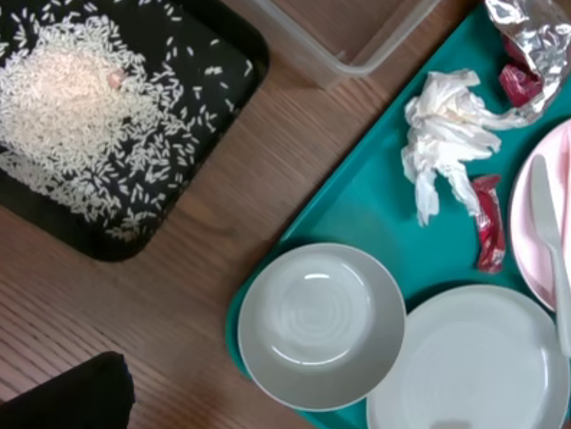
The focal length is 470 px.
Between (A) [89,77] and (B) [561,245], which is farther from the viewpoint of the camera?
(B) [561,245]

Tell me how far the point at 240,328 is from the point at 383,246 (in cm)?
13.2

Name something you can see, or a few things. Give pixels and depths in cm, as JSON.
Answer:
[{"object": "foil wrapper", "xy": [541, 17], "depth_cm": 34.3}, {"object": "black tray", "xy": [216, 59], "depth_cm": 36.0}, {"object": "bowl", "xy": [321, 328], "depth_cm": 37.6}, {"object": "red packet", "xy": [488, 222], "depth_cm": 37.2}, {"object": "grey plate", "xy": [496, 370], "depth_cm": 39.2}, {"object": "white napkin", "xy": [446, 134], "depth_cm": 33.3}]

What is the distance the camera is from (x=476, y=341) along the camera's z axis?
389mm

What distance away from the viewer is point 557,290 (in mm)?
370

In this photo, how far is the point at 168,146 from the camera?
361 mm

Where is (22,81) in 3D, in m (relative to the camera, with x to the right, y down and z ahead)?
(-0.180, -0.092, 0.350)

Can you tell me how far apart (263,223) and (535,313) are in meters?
0.248

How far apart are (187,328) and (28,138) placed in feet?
0.576

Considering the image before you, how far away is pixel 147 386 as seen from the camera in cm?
37.2

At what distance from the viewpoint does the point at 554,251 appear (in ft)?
1.214

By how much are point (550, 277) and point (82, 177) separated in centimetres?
38.6

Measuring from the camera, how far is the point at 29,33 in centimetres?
34.9

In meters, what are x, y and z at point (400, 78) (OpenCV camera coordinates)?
(0.095, -0.112, 0.376)

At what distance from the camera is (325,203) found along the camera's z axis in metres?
0.368

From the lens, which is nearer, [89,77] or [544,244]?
[89,77]

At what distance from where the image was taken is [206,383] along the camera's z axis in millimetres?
376

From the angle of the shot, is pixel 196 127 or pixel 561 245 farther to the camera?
pixel 561 245
